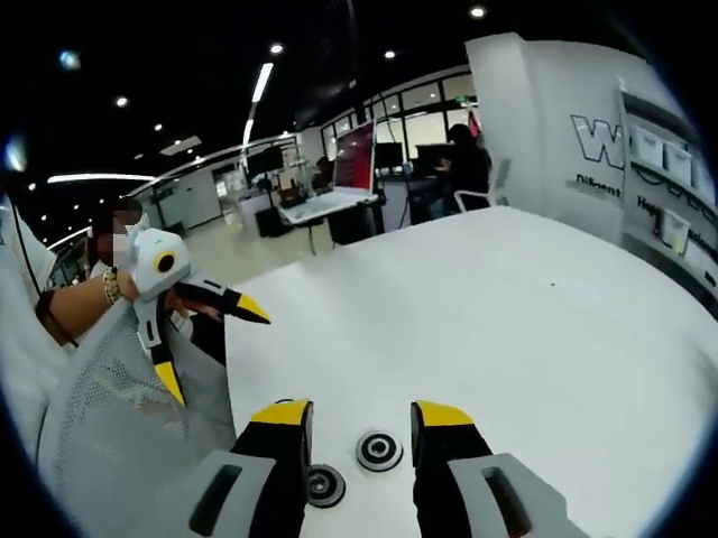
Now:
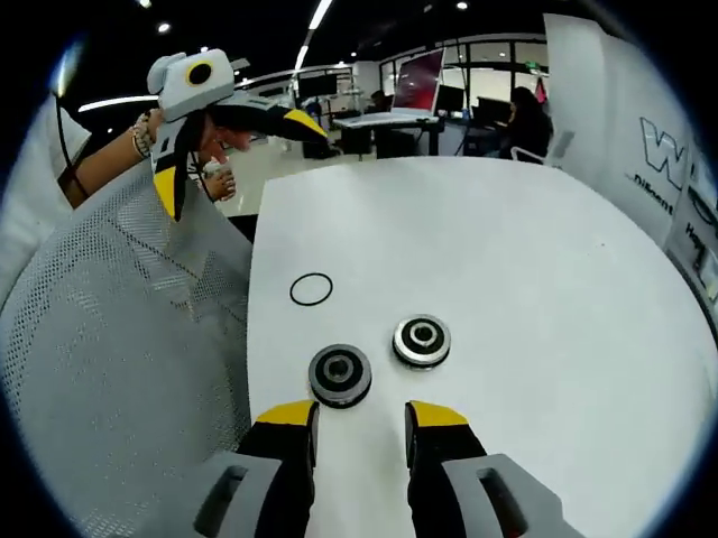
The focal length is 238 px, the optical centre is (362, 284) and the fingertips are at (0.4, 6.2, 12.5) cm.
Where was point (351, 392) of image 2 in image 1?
[331, 498]
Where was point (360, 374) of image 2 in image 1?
[335, 486]
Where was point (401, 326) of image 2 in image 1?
[362, 444]
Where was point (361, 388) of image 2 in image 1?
[338, 494]
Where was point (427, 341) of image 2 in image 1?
[383, 452]
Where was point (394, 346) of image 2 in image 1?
[359, 459]
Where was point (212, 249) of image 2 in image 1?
[189, 374]
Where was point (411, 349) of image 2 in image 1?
[371, 461]
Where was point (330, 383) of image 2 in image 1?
[314, 494]
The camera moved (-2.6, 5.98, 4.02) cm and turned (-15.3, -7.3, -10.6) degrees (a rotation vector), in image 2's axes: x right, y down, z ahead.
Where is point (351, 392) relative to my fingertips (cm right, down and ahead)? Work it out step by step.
In image 1: (331, 498)
Lens distortion: too large to triangulate
Depth by eye ≈ 13.5 cm
Right of the camera ≈ -0.6 cm
Down from the camera ≈ 6.7 cm
From the fingertips = (right, down, depth) - fingertips = (-0.6, 6.7, 13.5) - (0.4, 6.2, 12.5) = (-1.0, 0.5, 1.0) cm
Would closing now pinch that exact spot? maybe
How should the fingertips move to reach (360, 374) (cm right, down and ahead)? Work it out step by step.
In image 1: (335, 486)
Lens distortion: too large to triangulate
Depth by eye ≈ 14.3 cm
Right of the camera ≈ -0.1 cm
Down from the camera ≈ 5.8 cm
From the fingertips = (right, down, depth) - fingertips = (-0.1, 5.8, 14.3) - (0.4, 6.2, 12.5) = (-0.5, -0.4, 1.8) cm
Would closing now pinch that exact spot? no
